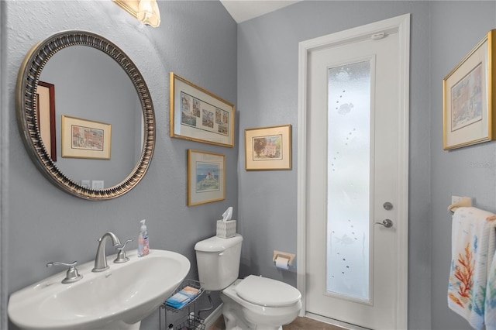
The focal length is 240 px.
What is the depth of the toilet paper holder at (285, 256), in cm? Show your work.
Endpoints: (273, 254), (295, 258)
Physical span ≈ 20.0 cm
Span in pixels = √((295 − 273)² + (258 − 254)²) = 22 px
Depth = focal length × physical span / span in pixels = 240 × 20.0 / 22 = 218.2 cm
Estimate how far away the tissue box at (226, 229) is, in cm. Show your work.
Endpoints: (216, 229), (236, 229)
Physical span ≈ 16.1 cm
Span in pixels = 236 − 216 = 20 px
Depth = focal length × physical span / span in pixels = 240 × 16.1 / 20 = 193.2 cm
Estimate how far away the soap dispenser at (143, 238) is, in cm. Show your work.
Endpoints: (143, 219), (143, 256)
Physical span ≈ 20.0 cm
Span in pixels = 256 − 219 = 37 px
Depth = focal length × physical span / span in pixels = 240 × 20.0 / 37 = 129.7 cm
